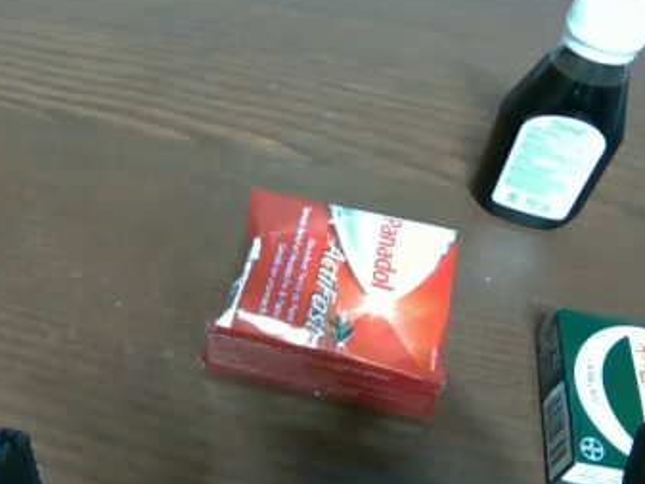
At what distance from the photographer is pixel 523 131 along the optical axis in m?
0.263

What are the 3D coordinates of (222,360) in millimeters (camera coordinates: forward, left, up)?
(229, 37, -44)

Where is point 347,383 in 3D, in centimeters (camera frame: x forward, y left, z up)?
(22.2, -0.9, -5.1)

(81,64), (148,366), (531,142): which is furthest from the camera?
(81,64)

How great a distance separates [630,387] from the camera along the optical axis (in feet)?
0.716

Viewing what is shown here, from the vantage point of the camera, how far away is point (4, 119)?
312mm

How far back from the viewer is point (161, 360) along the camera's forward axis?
23.6 centimetres

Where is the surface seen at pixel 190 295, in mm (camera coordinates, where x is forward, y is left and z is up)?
(256, 55, -22)

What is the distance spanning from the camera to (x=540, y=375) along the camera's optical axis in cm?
24.4

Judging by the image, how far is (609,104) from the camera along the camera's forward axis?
0.245 metres

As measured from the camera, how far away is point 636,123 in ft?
1.188

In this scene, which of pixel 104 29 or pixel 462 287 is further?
pixel 104 29

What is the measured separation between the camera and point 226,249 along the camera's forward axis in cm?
27.3

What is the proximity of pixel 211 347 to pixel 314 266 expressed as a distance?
0.047 meters

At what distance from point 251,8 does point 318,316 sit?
0.850 feet

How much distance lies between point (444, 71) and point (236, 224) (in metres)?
0.175

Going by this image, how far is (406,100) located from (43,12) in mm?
229

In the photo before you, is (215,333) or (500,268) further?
(500,268)

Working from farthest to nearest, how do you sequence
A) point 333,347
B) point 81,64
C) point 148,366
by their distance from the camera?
point 81,64 > point 148,366 > point 333,347

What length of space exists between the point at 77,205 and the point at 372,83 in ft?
0.586

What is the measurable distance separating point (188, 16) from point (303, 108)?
112mm

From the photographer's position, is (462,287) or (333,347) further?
(462,287)

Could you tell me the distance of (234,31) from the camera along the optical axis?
38.3cm
